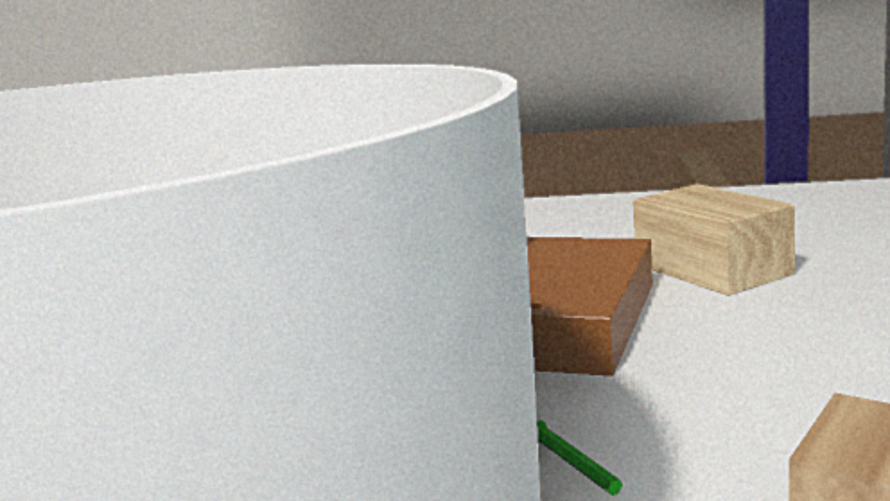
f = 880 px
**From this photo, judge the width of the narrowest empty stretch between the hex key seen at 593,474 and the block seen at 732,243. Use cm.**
14

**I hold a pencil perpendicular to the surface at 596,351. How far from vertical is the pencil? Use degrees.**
90

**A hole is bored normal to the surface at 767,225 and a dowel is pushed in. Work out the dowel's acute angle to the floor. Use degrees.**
0

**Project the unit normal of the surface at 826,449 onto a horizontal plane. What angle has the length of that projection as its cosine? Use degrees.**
90

